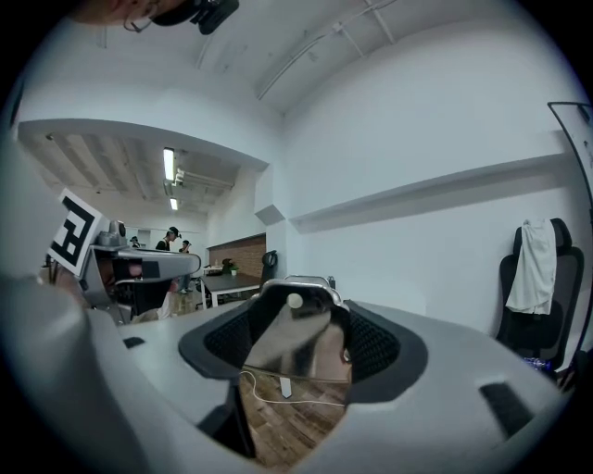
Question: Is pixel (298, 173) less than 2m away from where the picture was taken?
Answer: yes

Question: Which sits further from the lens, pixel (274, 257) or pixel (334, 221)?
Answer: pixel (274, 257)

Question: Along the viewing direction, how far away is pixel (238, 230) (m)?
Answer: 2.48

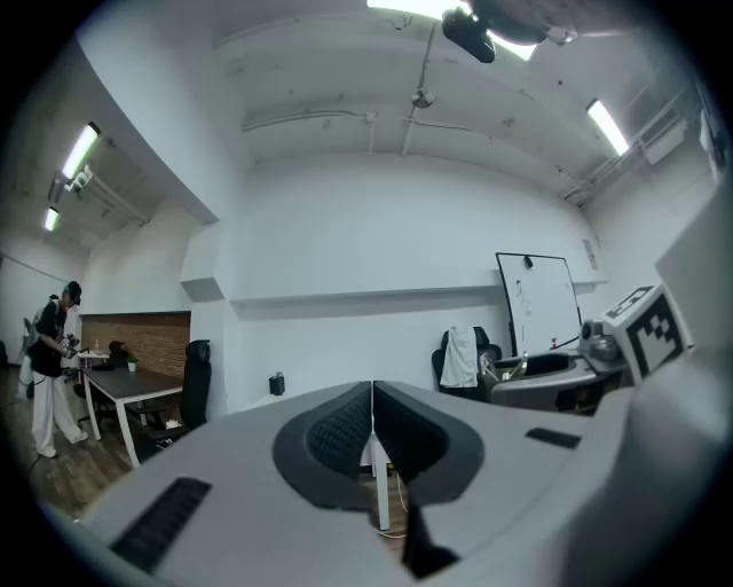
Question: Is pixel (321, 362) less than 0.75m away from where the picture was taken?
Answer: no

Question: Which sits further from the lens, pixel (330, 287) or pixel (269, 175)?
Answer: pixel (269, 175)

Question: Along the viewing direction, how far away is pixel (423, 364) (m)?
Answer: 1.30

